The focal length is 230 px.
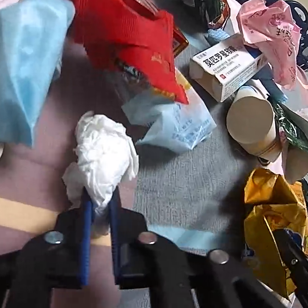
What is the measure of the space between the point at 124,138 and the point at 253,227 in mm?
139

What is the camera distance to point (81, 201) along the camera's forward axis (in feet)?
0.34

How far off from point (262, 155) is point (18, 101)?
0.22 metres

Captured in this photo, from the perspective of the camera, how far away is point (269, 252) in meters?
0.17

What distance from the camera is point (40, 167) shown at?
0.12 meters

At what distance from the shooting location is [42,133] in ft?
0.40

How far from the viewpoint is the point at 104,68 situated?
0.13 metres

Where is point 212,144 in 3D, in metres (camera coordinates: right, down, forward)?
(0.054, -0.008, 0.209)

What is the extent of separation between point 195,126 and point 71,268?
12.2cm

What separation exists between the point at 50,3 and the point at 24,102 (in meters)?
0.05

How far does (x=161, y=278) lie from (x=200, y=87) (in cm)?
19.2

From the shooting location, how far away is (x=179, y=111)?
146 millimetres

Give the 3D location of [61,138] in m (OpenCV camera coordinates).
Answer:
(-0.054, -0.009, 0.129)

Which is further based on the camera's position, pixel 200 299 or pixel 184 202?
pixel 184 202

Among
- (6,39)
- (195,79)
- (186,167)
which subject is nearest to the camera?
(6,39)

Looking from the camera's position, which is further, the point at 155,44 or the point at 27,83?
the point at 155,44

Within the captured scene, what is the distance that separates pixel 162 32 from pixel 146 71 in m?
0.04

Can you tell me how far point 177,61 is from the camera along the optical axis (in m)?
0.21

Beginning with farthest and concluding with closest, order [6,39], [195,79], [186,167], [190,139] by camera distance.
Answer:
[195,79] > [186,167] > [190,139] > [6,39]

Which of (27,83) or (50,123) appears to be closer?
(27,83)

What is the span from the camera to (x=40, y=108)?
0.09 metres

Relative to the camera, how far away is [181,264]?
2.84 inches

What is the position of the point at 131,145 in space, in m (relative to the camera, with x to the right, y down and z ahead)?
(-0.012, -0.004, 0.124)
